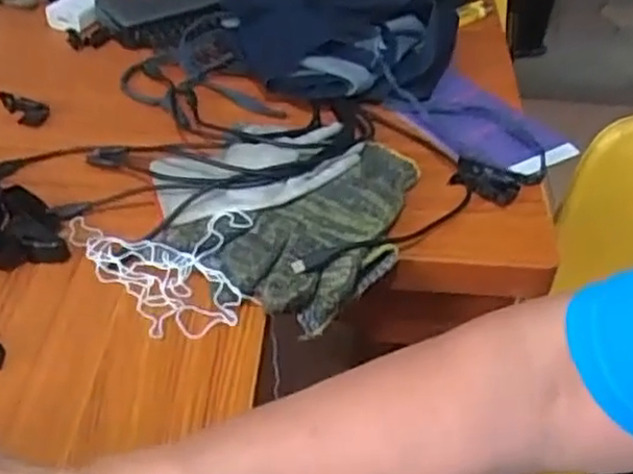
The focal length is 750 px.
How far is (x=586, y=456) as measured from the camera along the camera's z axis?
34.3 centimetres

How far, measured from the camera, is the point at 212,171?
0.537 m

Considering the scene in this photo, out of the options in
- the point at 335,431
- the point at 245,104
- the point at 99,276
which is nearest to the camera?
the point at 335,431

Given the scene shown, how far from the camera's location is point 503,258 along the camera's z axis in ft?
1.715

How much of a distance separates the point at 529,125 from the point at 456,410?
375mm

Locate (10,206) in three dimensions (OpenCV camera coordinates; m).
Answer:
(-0.205, -0.020, 0.511)

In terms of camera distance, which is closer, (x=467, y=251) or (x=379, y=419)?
(x=379, y=419)

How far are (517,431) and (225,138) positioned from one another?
1.036 ft

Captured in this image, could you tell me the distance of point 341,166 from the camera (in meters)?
0.551

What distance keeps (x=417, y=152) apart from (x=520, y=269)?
0.451 feet

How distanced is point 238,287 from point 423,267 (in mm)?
135

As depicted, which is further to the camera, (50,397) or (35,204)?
(35,204)

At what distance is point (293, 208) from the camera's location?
0.519 meters

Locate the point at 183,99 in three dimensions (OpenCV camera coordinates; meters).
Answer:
(-0.114, -0.118, 0.645)

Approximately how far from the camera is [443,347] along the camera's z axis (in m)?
0.357

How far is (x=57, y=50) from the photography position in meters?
0.710

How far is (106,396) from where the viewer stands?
0.431m

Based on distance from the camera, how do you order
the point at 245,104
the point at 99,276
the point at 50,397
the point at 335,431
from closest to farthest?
1. the point at 335,431
2. the point at 50,397
3. the point at 99,276
4. the point at 245,104

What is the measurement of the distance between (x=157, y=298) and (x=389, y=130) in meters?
0.259

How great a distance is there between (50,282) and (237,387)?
14.1cm

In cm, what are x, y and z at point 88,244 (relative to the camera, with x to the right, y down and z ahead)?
(-15.0, 0.5, 49.9)

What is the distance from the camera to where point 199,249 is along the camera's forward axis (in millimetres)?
490

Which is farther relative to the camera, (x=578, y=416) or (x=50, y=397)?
(x=50, y=397)
